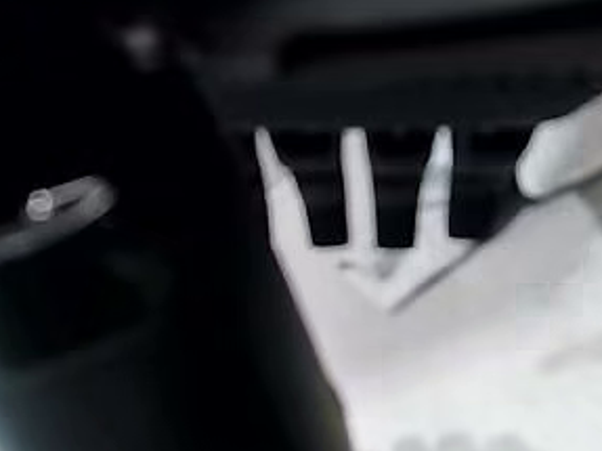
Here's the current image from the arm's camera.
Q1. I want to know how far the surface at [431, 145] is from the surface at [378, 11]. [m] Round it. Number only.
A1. 0.07

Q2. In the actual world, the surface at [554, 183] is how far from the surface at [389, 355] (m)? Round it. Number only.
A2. 0.13

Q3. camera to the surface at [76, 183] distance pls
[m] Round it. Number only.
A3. 0.06

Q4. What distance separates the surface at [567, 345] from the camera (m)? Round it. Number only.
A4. 0.27

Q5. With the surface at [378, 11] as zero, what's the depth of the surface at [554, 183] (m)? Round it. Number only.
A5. 0.25

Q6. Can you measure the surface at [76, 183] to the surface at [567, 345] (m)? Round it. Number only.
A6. 0.26

